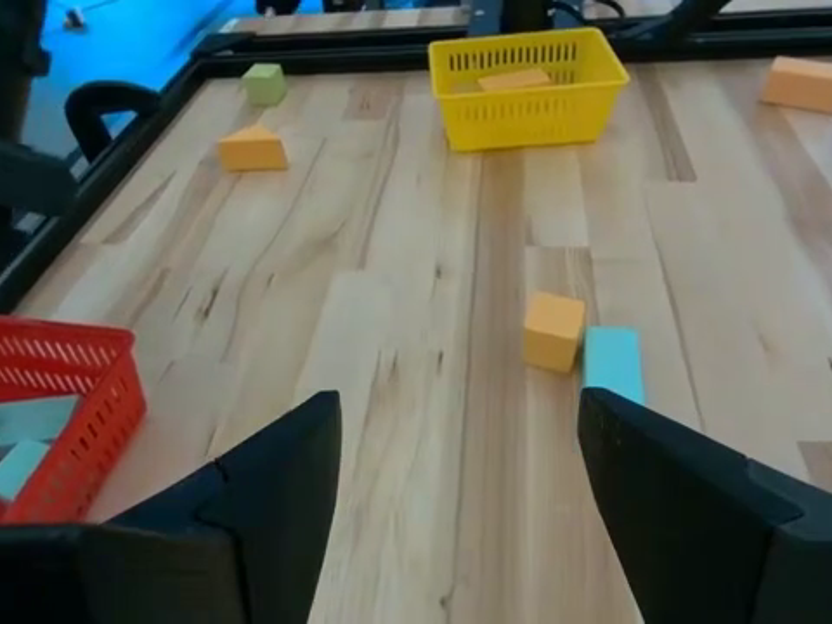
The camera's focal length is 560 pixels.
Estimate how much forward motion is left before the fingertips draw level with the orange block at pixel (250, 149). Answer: Something like 0.405 m.
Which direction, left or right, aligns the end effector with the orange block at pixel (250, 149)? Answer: I'm going with left.
